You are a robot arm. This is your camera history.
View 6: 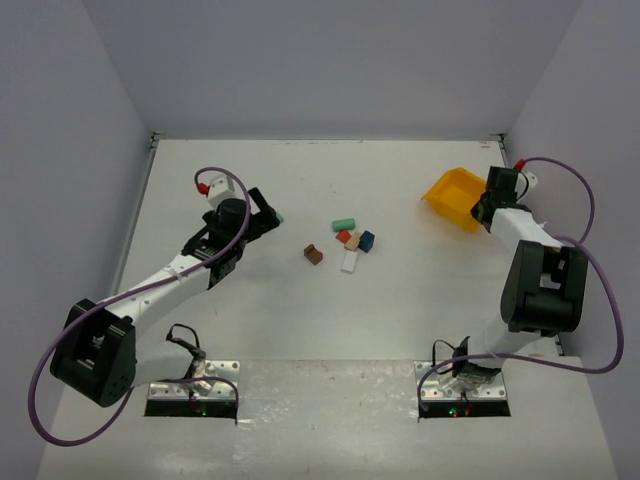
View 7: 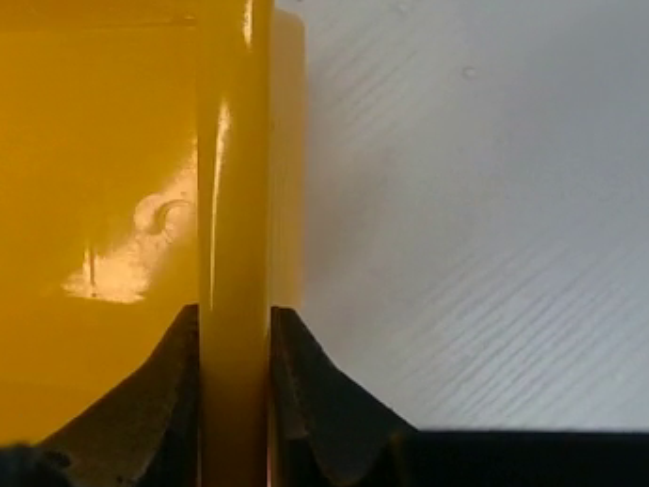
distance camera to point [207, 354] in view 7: 4.5 inches
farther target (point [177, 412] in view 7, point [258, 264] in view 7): point [258, 264] in view 7
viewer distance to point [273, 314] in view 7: 5.4 inches
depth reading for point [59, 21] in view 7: 6.9 inches
